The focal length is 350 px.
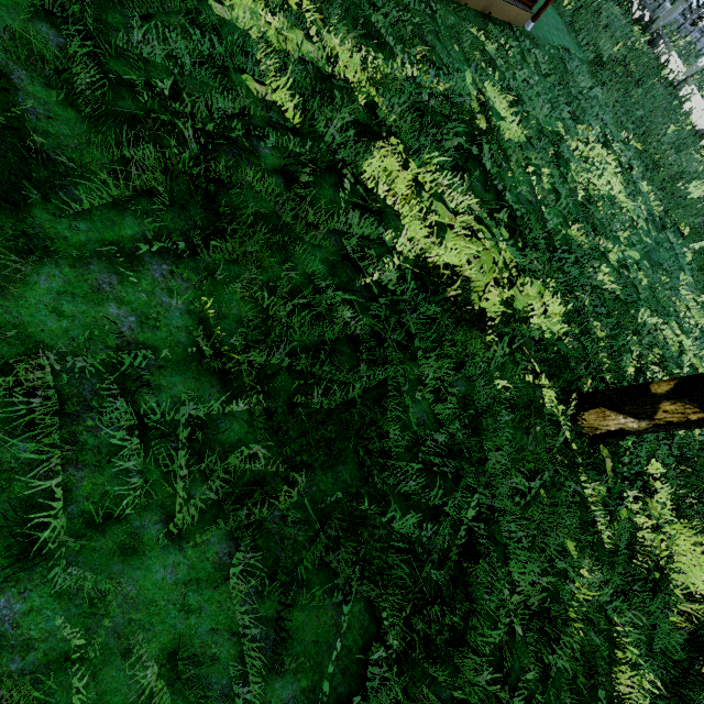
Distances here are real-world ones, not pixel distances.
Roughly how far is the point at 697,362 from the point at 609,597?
26.0ft

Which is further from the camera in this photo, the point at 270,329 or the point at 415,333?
the point at 415,333

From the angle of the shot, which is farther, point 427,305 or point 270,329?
point 427,305

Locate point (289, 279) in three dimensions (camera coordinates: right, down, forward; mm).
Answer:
(-710, -823, 4020)

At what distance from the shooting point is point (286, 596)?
299cm

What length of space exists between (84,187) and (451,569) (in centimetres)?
538

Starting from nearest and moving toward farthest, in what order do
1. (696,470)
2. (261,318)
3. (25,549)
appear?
(25,549)
(261,318)
(696,470)

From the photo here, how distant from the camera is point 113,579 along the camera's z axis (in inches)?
100

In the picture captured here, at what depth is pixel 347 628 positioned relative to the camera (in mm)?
3242

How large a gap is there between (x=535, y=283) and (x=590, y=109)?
930cm

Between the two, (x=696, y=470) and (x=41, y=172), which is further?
(x=696, y=470)

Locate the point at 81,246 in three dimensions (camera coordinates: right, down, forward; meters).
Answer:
(-2.35, -0.92, 3.07)

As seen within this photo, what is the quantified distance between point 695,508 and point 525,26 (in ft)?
44.9

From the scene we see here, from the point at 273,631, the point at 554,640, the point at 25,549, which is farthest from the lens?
the point at 554,640

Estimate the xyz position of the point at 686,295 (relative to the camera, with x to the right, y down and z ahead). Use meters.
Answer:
(10.42, -1.76, 10.95)

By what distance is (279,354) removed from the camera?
3.70m

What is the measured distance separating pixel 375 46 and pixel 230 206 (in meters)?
4.89

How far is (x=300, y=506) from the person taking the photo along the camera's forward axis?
3354 millimetres

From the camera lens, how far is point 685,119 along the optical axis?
1853 centimetres

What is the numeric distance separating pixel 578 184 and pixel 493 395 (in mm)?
7317

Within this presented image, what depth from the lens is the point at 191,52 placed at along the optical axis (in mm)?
4219

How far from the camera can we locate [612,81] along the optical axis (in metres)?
14.1

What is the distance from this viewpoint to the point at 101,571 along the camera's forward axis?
253cm
